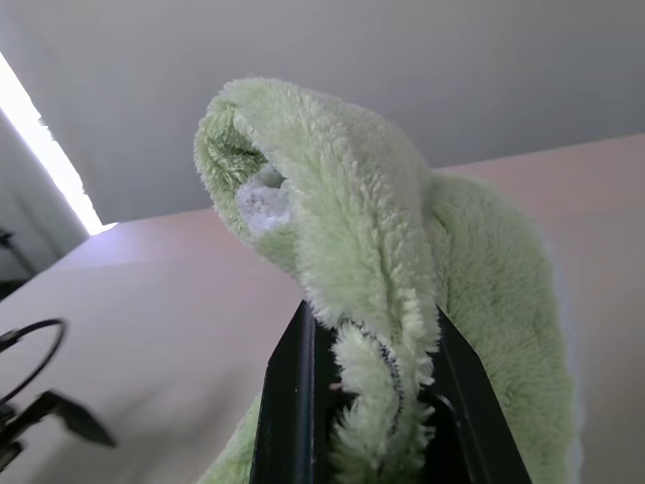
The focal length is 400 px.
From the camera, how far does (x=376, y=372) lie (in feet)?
0.20

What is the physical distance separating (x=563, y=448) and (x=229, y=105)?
0.348 feet

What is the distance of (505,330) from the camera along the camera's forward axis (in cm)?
10.0

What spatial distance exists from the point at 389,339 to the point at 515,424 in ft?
0.17

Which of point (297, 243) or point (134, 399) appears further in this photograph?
point (134, 399)

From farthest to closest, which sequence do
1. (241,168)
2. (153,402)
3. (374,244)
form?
(153,402), (241,168), (374,244)

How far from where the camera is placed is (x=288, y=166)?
72mm

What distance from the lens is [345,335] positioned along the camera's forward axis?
0.06 m

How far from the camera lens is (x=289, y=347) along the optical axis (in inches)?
2.50

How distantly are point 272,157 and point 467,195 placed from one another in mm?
70

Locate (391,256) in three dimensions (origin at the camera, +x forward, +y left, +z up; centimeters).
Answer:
(6.3, -1.2, -0.2)

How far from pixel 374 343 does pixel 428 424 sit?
0.01 m

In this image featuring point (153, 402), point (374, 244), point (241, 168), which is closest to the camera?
point (374, 244)

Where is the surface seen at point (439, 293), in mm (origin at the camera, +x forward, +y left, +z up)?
(94, -29, -12)

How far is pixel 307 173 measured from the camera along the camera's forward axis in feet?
0.23

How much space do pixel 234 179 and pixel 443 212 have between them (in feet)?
0.19

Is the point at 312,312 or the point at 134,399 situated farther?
the point at 134,399

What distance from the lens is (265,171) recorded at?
0.09 m

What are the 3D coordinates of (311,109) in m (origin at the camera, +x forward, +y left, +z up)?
(0.079, 0.001, 0.026)

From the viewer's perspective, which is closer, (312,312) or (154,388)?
(312,312)

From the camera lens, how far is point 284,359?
0.204 feet

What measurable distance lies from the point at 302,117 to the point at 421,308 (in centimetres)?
4.3

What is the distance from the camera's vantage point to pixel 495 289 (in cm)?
10.5
